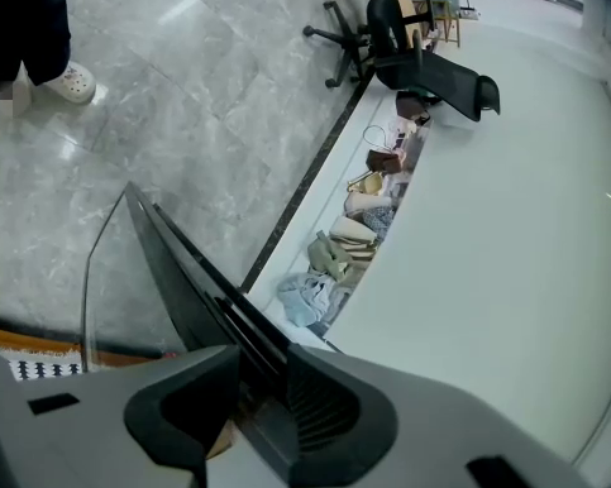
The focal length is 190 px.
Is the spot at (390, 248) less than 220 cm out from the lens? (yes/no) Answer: Yes
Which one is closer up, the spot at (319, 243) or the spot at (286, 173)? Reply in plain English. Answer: The closer one is the spot at (319, 243).
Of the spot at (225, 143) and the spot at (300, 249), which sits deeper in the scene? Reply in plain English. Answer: The spot at (300, 249) is the farther one.
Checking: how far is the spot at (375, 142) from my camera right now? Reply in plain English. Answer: Its depth is about 114.8 cm.
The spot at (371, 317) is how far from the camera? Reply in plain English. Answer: It's about 106.8 cm away.
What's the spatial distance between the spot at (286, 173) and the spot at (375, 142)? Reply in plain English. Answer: Estimated: 59.9 cm.
